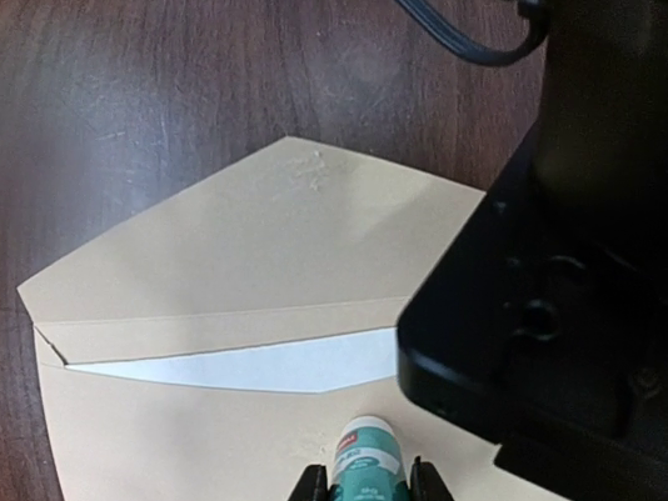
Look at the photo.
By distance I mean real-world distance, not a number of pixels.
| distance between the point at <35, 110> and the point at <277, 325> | 13.7cm |
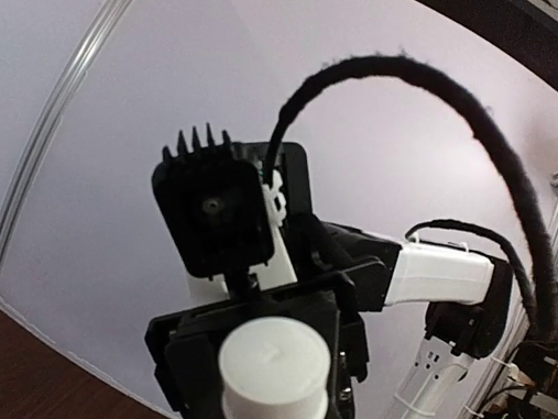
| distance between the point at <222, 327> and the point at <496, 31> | 284.3cm |
